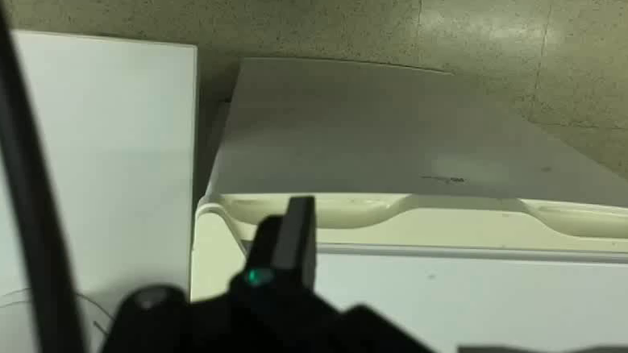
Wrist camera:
estimated depth of pixel (567, 242) - 54 cm
pixel (256, 112) camera depth - 83 cm
pixel (67, 103) distance from viewpoint - 63 cm
pixel (426, 209) distance from viewpoint - 53 cm
sensor-to-pixel (239, 187) distance - 56 cm
pixel (412, 277) observed depth - 55 cm
